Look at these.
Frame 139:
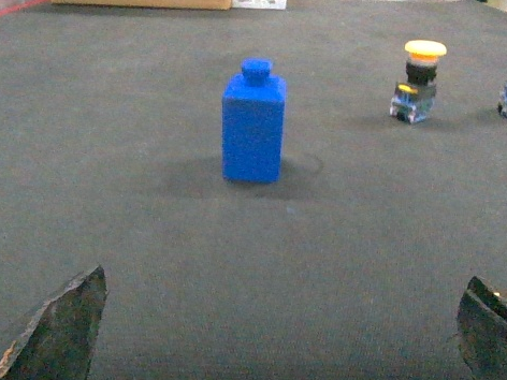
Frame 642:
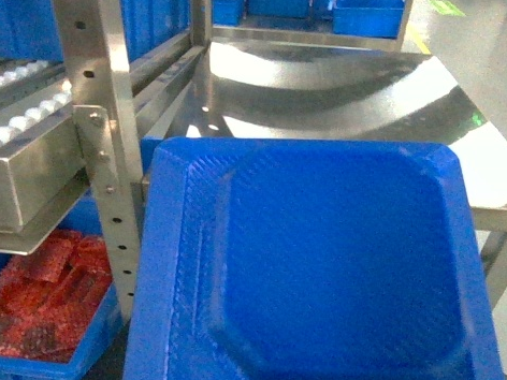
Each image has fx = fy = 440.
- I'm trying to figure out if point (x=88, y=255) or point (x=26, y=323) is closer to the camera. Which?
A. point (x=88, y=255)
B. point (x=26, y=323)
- B
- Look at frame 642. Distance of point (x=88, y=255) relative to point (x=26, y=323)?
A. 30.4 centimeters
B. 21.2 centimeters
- B
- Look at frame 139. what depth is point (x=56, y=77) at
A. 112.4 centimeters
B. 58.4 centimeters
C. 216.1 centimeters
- B
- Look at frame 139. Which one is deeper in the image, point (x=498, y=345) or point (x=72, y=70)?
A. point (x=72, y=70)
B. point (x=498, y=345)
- A
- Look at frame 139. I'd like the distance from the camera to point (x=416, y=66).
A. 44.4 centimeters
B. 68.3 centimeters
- A
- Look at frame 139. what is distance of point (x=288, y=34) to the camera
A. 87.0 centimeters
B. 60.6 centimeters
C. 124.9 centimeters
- A
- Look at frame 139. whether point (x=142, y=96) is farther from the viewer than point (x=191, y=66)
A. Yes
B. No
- B
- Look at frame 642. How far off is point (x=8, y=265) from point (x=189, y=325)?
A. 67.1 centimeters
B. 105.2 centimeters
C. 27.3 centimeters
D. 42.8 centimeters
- B
